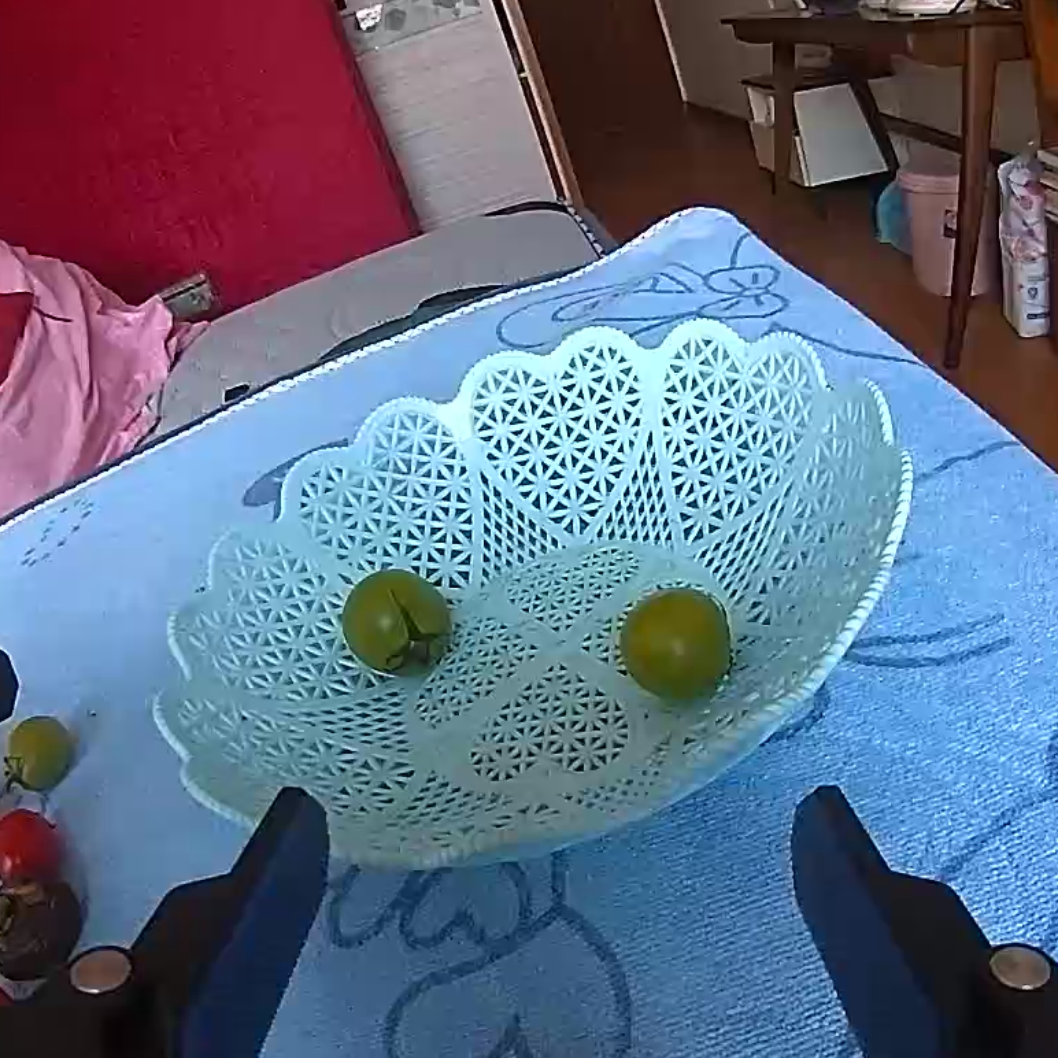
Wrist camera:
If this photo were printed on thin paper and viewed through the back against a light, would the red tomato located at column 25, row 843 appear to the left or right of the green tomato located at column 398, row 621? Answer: right
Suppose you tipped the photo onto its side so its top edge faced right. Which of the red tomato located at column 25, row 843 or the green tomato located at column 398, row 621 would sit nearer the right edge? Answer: the green tomato
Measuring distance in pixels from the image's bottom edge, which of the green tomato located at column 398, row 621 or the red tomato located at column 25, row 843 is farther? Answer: the green tomato
